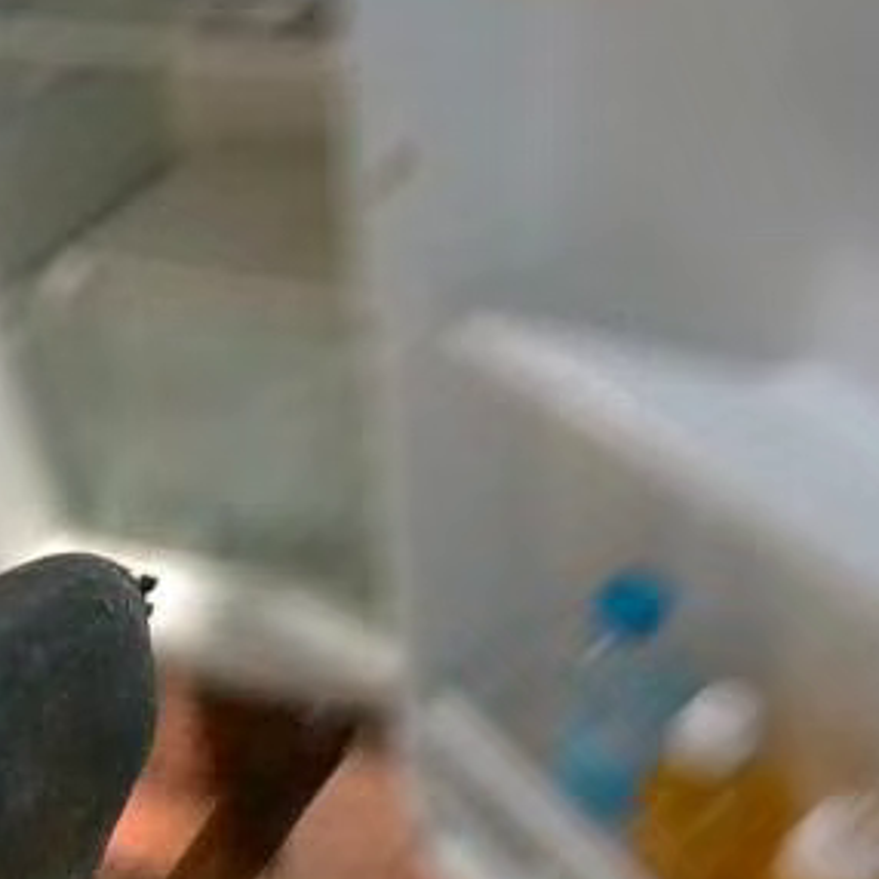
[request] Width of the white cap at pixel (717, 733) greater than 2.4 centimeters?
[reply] yes
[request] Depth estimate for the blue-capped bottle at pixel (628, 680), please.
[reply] Somewhere near 55.1 centimeters.
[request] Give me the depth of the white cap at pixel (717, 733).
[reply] Around 50.8 centimeters.
